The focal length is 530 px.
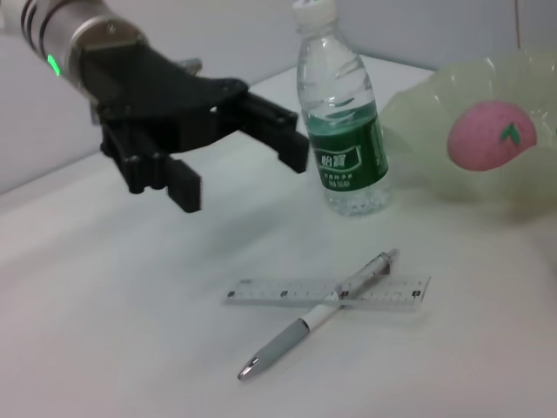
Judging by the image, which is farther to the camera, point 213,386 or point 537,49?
point 537,49

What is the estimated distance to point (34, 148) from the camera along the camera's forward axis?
2.458ft

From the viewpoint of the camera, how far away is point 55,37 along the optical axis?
1.129 ft

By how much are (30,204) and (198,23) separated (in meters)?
0.350

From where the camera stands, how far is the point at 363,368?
0.318 m

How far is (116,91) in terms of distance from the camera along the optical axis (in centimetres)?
31.3

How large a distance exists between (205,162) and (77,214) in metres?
0.162

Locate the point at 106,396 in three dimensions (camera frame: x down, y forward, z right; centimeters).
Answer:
(12.6, 36.0, -12.0)

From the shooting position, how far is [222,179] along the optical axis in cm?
59.5

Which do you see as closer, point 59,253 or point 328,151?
point 328,151

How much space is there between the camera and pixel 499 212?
1.338 feet

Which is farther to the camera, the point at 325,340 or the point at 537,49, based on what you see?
the point at 537,49

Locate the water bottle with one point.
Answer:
(341, 130)

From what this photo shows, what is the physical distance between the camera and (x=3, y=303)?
19.72 inches

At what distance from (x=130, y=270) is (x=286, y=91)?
1.325ft

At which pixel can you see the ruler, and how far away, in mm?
(326, 292), 383 mm

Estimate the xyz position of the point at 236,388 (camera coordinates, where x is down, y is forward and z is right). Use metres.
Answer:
(0.112, 0.334, -0.030)

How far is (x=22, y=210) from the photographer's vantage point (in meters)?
0.682

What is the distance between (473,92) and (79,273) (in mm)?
417
